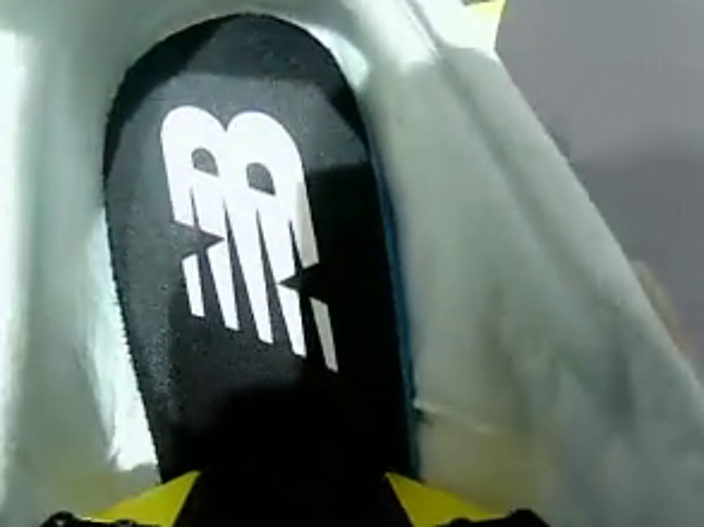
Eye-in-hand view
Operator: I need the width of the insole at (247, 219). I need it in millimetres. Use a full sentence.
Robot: From the image, the width of the insole at (247, 219) is estimated at 58 millimeters.
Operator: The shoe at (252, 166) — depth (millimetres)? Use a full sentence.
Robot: The camera is separated from the shoe at (252, 166) by 100 millimeters.
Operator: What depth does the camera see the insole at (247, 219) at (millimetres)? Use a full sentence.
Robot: From the viewpoint of this photo, the insole at (247, 219) is 101 millimeters away.
